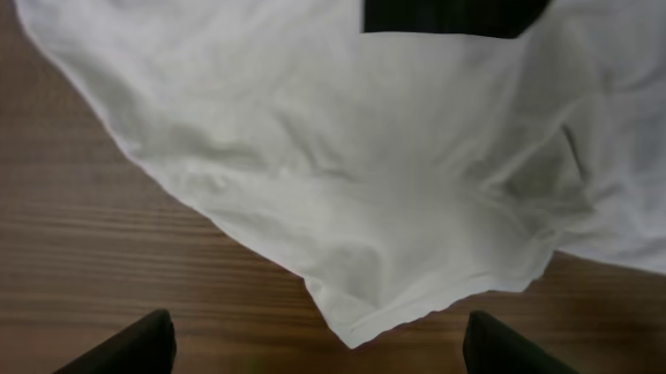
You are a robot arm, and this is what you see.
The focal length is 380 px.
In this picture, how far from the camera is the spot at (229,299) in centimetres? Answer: About 26.8 cm.
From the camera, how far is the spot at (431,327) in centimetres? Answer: Looks like 31.3 cm.
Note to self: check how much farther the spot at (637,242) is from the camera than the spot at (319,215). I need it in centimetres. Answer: It's 4.8 cm deeper.
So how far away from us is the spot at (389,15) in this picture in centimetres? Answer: I'd say 17.6 cm.
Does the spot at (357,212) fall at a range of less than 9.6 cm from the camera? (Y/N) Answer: N
